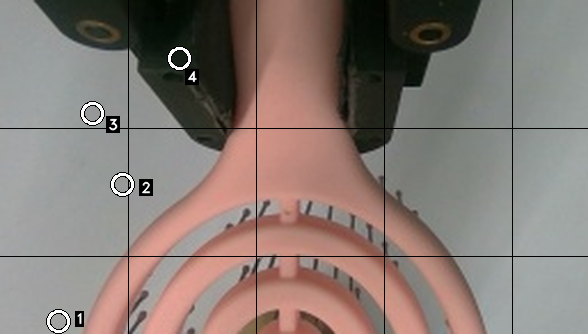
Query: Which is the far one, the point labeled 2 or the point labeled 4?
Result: the point labeled 2
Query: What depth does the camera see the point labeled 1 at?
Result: 25.9 centimetres
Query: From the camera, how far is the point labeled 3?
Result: 22.6 centimetres
